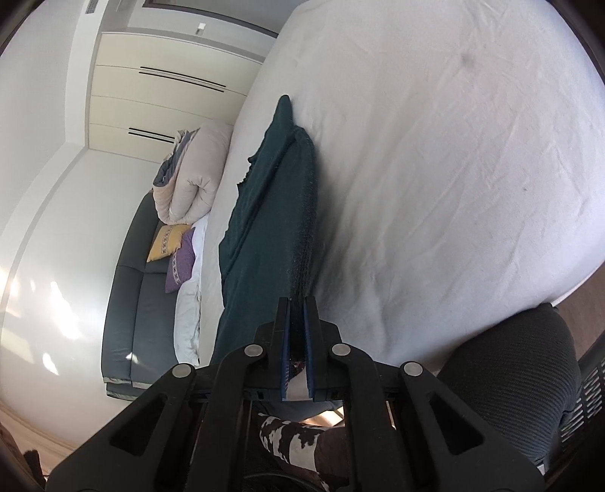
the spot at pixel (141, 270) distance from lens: 5 feet
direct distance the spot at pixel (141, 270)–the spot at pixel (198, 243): 2 feet
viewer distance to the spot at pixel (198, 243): 5 feet
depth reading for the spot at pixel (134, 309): 5 feet
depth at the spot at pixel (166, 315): 5 feet
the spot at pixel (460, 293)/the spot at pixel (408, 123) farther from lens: The spot at pixel (408, 123)
